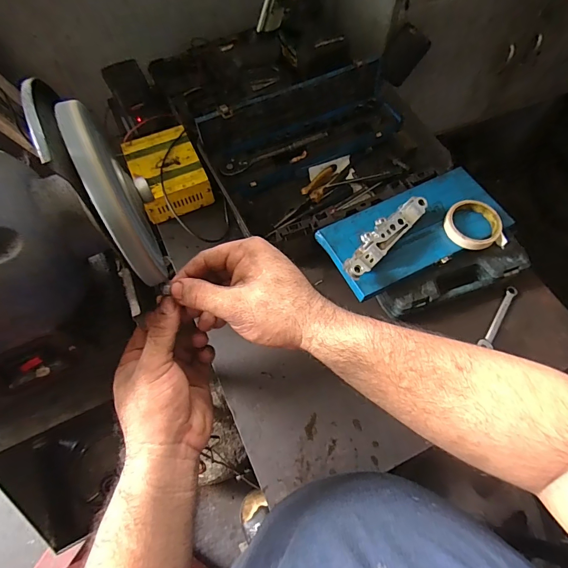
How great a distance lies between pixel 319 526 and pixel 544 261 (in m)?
1.985

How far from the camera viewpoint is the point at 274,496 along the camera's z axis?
538 mm

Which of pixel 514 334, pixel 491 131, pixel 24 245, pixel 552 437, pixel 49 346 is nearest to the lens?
pixel 24 245

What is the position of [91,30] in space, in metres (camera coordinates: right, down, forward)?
(-0.477, -0.629, 0.899)

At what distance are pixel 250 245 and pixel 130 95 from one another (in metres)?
0.715

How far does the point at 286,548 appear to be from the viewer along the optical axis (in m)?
0.295

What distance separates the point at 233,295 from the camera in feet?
0.854

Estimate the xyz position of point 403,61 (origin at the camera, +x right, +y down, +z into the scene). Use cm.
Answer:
(27.5, -51.0, 83.3)

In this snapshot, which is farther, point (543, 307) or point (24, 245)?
point (543, 307)

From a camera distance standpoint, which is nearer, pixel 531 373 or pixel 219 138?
pixel 531 373

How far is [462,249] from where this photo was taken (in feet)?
2.050

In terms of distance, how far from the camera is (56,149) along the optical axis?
21.6 cm

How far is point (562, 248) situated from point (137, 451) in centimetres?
204.9

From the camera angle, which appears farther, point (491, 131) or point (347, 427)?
point (491, 131)

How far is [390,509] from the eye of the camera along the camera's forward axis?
300 mm

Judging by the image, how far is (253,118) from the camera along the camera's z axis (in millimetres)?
765

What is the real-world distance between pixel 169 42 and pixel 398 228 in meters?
0.811

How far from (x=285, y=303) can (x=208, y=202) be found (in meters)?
0.552

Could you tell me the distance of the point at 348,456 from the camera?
21.89 inches

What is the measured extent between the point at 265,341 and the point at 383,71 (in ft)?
2.754

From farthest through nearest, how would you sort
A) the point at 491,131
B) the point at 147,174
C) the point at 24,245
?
the point at 491,131
the point at 147,174
the point at 24,245

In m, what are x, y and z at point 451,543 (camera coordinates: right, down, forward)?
(0.121, 0.188, 0.263)

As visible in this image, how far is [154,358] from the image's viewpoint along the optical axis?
274 millimetres
